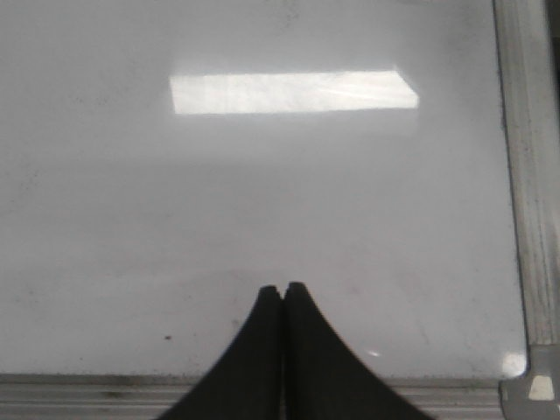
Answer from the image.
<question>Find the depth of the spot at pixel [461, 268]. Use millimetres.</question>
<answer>Approximately 152 millimetres.</answer>
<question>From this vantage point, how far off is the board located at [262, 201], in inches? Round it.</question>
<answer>6 inches.</answer>
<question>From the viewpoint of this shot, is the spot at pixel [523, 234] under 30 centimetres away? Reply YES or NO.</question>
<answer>YES</answer>
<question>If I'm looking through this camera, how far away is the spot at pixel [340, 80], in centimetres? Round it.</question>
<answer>Approximately 16 centimetres.</answer>
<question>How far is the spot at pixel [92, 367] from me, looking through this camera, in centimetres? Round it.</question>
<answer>14 centimetres from the camera.</answer>
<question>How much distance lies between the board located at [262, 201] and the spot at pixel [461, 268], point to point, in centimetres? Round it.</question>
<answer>About 7 centimetres apart.</answer>
